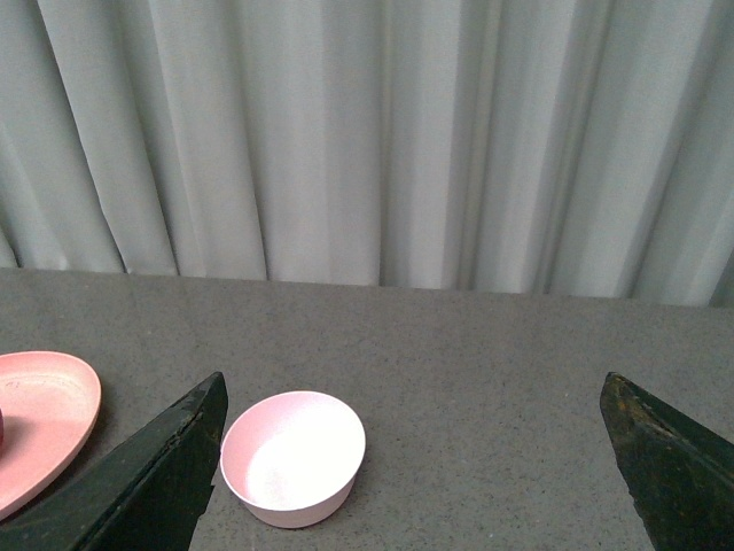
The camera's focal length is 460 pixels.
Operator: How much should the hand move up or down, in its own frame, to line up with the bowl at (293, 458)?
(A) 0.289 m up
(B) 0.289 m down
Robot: (B)
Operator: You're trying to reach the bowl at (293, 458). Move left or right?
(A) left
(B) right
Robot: (A)
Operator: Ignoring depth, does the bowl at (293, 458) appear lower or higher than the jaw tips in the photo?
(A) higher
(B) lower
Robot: (B)
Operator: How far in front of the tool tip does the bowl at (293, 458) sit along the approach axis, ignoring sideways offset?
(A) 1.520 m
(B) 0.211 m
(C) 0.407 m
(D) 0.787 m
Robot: (B)
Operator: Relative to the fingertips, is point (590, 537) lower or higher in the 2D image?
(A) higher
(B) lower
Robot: (B)
